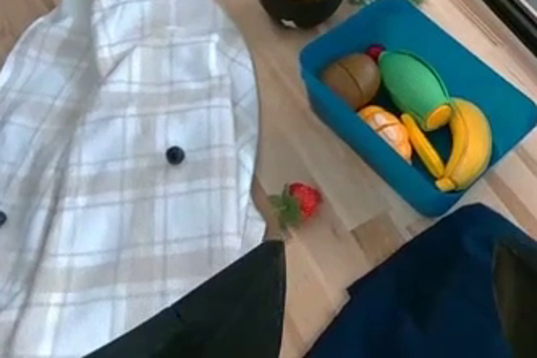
If the gripper were to line up with the small red toy strawberry at pixel (296, 201), would it shift left or right?
left
If the gripper were to line up with the yellow toy banana at pixel (468, 141), would it shift left or right?
right
How much farther forward along the tool axis is the yellow toy banana at pixel (468, 141) than the fingertips in centimeters?
approximately 34.8 centimeters
